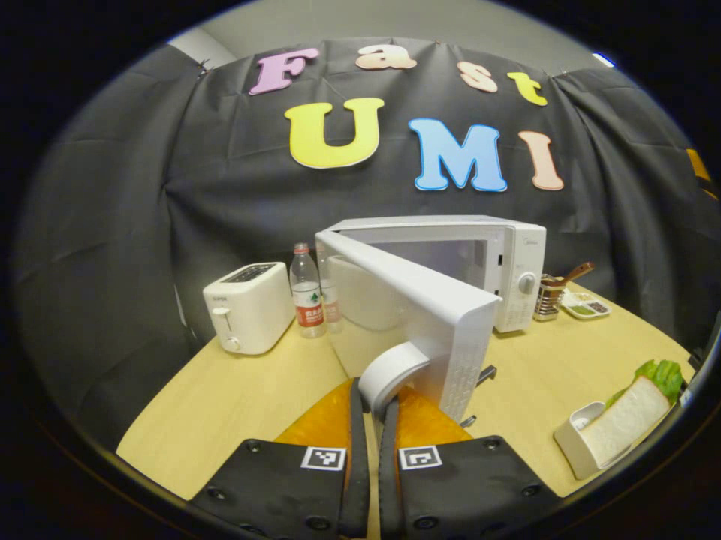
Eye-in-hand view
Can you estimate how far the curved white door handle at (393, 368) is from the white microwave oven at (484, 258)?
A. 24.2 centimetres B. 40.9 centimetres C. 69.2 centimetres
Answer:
B
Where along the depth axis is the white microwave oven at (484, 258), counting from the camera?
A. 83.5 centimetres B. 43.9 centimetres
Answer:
B
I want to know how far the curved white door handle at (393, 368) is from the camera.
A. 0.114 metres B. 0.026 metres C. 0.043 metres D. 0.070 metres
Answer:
A
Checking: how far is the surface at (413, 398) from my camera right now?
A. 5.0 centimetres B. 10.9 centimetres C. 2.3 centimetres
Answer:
B
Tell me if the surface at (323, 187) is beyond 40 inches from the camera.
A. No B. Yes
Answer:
A
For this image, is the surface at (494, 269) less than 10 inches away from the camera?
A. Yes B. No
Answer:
B
